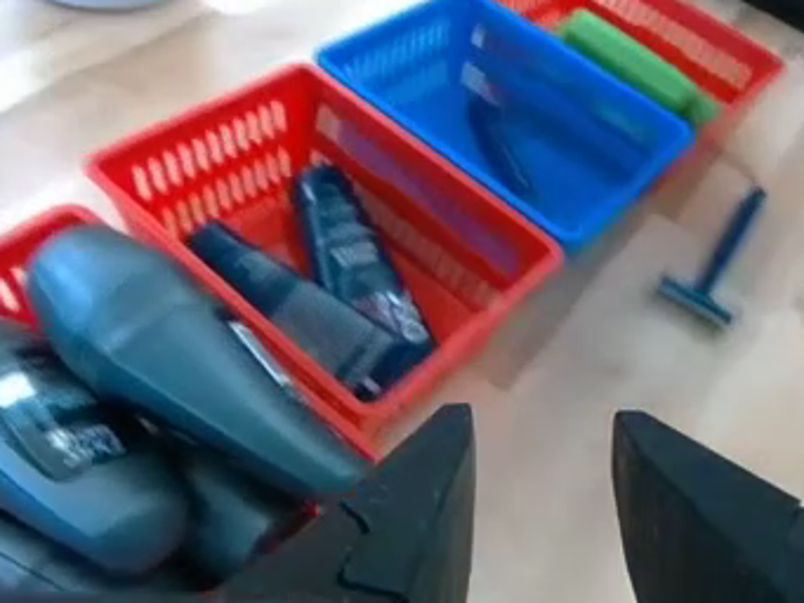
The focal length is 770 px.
Does the TCP fall short of the blue tray near x=505, y=100 after 23 inches along its heading?
Answer: no
am I lined up on the blue tray near x=505, y=100 to within 0.3 inches
Answer: no
gripper to the thin blue T-shaped stick near x=717, y=262: go left or go right? Tell me briefly.
Answer: Right, judging by the image.
In gripper-forward terms, how far away is the thin blue T-shaped stick near x=717, y=262 from the tips? Tell me briefly.
Answer: Looks like 12.0 inches.
